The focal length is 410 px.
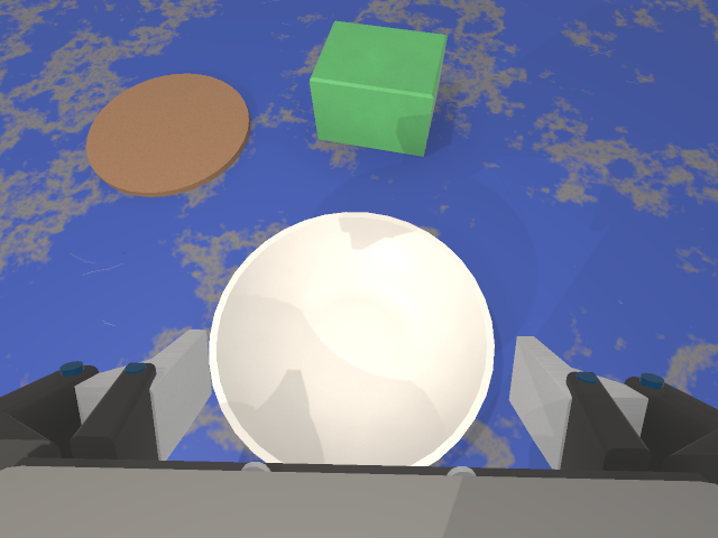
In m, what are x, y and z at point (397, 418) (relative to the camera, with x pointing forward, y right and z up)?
(0.173, 0.016, -0.063)

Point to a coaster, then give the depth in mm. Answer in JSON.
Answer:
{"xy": [168, 135], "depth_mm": 253}

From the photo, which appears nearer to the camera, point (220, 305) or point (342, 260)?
point (220, 305)

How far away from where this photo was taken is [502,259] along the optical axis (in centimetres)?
21.4

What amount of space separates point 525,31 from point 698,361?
9.53 inches

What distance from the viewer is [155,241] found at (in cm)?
22.3

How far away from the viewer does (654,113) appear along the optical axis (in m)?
0.257

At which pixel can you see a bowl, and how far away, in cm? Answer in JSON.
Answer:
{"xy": [351, 344], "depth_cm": 19.1}

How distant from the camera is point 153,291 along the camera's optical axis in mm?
210

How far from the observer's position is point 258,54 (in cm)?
29.2

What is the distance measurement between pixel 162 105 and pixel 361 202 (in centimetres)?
14.9

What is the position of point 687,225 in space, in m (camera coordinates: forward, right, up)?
(0.220, 0.176, 0.023)

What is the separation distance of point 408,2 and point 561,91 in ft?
0.450

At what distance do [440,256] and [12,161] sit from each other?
0.264 metres

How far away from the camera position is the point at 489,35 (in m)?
0.295

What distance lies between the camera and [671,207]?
0.740ft

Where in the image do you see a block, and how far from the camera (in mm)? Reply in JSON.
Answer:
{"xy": [377, 86], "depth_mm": 210}

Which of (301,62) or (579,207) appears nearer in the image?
(579,207)

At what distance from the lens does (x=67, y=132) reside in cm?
26.1

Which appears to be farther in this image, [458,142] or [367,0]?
[367,0]
